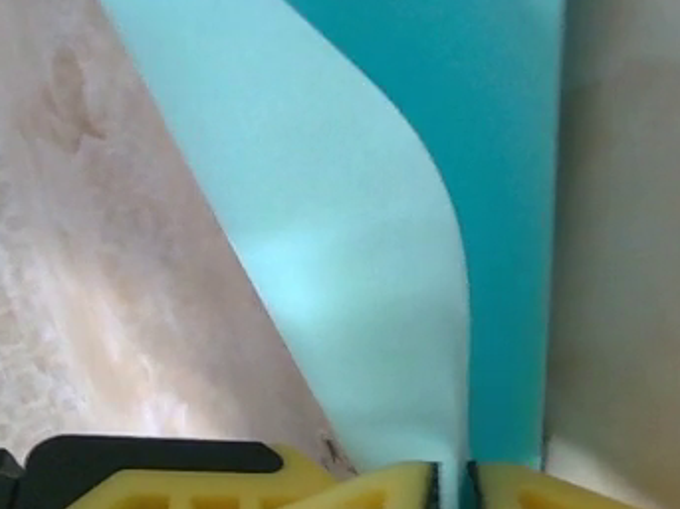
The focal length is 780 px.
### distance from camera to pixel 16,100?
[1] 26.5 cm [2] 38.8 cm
1

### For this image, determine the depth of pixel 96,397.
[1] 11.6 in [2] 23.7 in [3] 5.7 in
1

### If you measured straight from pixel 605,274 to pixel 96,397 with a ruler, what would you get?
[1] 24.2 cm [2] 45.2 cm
1

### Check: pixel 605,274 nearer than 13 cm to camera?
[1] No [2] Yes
2

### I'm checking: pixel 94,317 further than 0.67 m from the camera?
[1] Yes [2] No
2

